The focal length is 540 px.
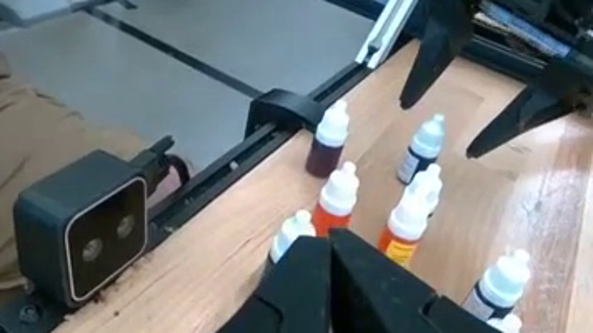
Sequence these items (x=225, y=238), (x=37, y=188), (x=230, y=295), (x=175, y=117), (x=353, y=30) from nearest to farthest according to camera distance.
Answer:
(x=37, y=188) → (x=230, y=295) → (x=225, y=238) → (x=175, y=117) → (x=353, y=30)

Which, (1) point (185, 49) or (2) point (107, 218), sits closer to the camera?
(2) point (107, 218)

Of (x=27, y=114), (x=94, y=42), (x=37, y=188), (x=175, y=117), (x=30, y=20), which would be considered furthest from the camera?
(x=94, y=42)

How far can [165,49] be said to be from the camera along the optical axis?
211.4 cm

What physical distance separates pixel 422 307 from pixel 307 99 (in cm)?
31.9

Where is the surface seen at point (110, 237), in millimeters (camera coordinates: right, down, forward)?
(-74, 28, 213)

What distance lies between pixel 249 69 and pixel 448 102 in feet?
5.732

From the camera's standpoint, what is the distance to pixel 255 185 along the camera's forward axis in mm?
310

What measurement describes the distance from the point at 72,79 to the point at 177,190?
1685 mm

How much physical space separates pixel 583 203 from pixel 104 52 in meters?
1.898

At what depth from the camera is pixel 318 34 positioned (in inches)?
101.16

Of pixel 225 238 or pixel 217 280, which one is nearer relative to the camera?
pixel 217 280

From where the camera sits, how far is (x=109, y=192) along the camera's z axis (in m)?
0.203

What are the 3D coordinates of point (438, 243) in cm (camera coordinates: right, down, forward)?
(7.9, 4.3, 30.6)

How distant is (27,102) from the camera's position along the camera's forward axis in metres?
0.606

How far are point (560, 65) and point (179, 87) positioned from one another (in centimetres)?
171.7

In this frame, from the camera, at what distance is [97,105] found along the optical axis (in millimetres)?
1704

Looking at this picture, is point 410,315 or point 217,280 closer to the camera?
point 410,315

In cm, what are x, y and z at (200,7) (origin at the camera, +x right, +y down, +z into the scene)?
(-45.5, -75.3, 252.8)

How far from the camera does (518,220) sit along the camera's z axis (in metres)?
0.342

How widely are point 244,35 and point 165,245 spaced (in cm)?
221.1

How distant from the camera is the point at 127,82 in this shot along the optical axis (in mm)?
1854

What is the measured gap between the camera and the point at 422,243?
0.303m
